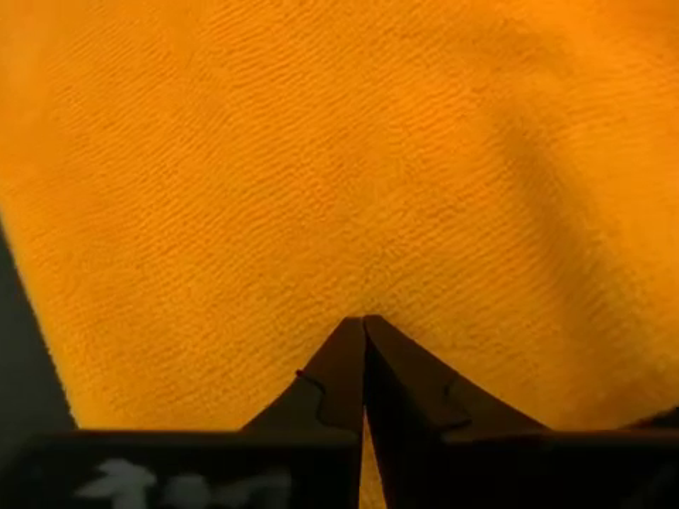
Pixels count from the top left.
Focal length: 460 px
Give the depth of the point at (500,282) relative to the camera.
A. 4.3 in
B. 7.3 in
A
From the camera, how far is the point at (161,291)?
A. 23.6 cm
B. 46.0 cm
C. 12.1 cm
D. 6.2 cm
C
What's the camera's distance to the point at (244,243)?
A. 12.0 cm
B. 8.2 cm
A
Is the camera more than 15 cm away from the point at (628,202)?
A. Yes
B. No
B
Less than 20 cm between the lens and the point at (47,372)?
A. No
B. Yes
B
